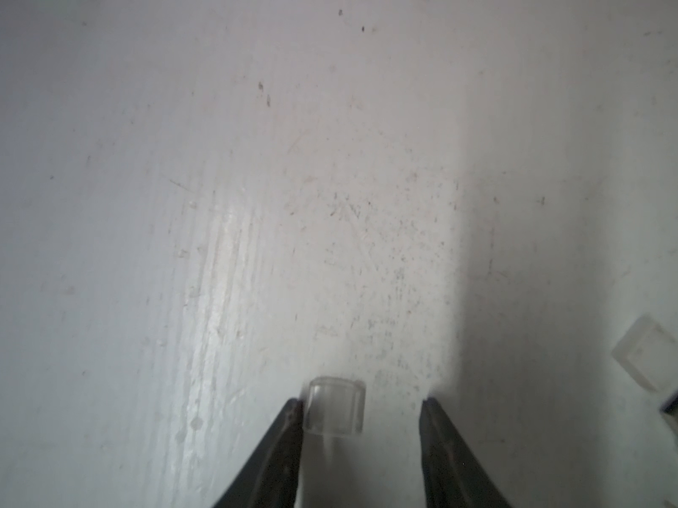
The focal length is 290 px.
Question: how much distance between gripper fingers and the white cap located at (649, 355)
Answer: The gap between the jaw tips and the white cap located at (649, 355) is about 108 millimeters.

